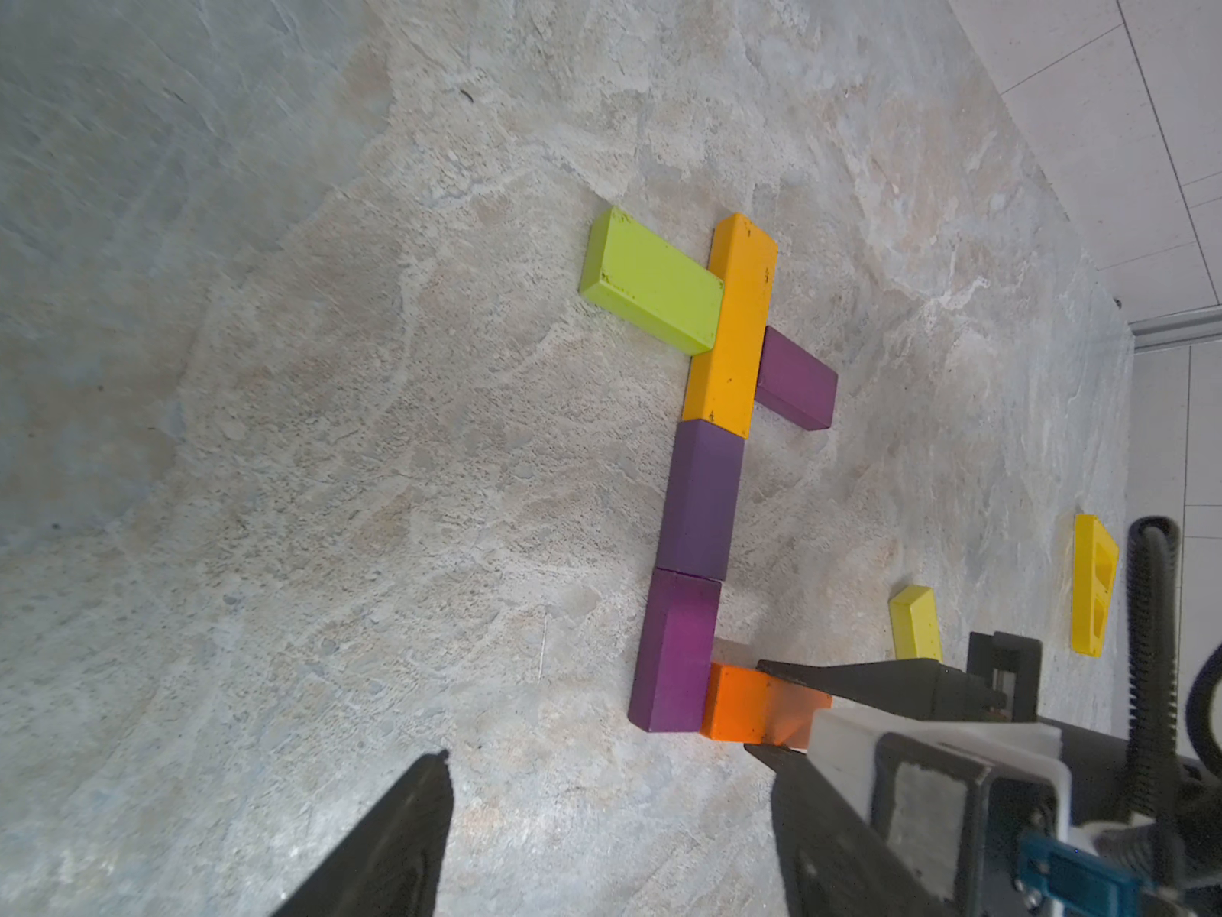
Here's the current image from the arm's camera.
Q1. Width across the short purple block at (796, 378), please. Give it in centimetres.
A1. 3

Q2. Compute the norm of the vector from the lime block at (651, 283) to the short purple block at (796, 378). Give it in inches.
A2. 4

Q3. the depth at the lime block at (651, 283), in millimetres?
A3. 197

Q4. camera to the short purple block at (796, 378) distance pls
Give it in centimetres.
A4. 25

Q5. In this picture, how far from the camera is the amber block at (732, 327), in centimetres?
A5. 22

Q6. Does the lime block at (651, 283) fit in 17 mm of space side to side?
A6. no

